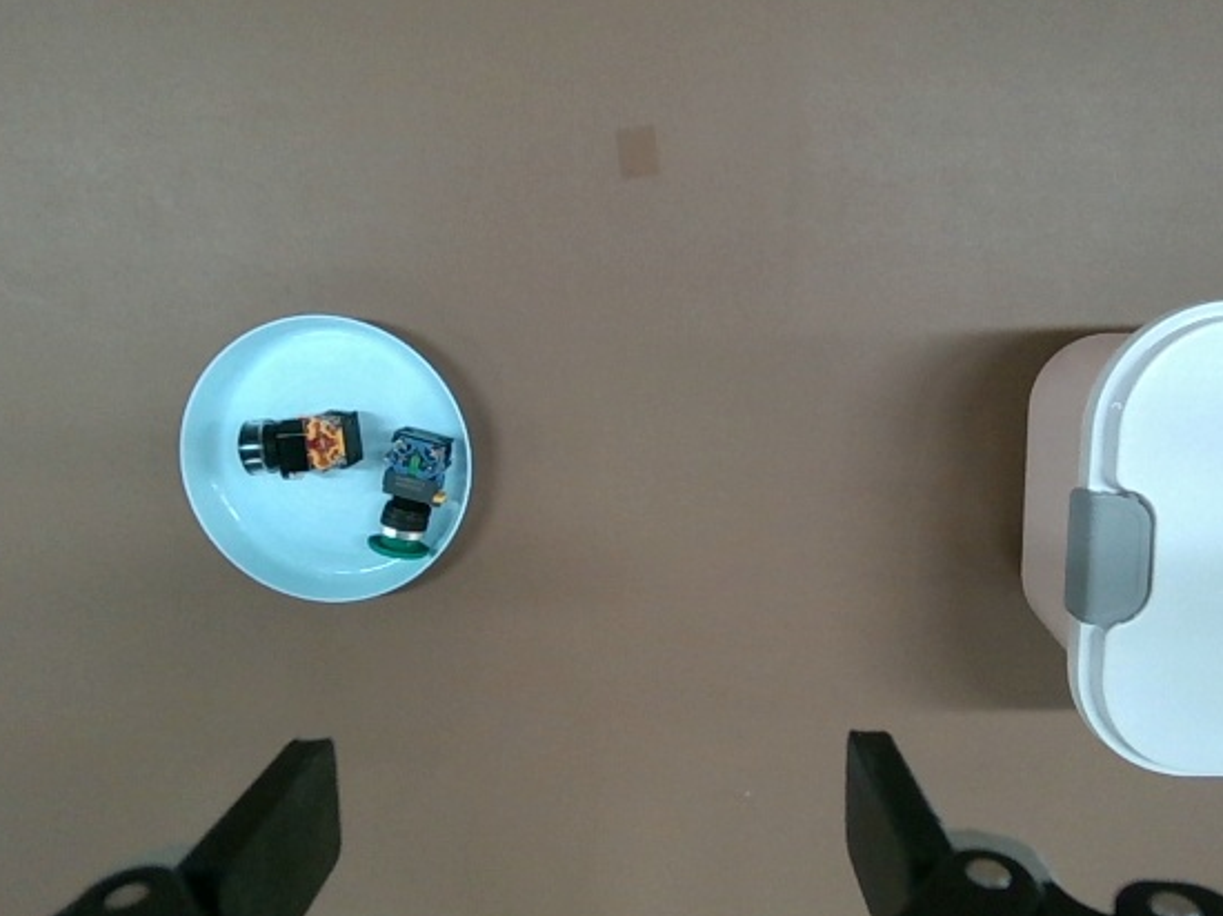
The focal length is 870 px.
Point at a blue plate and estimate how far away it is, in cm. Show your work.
Location: (292, 532)
Edge pixels: (181, 459), (470, 459)
Apparent size = 470 - 181 = 289 px
True size: about 18.4 cm
Distance from the camera = focal length * true size / apparent size = 870 * 18.4 / 289 = 55.4 cm
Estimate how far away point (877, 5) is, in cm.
51.2
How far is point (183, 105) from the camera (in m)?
0.529
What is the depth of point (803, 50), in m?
0.517
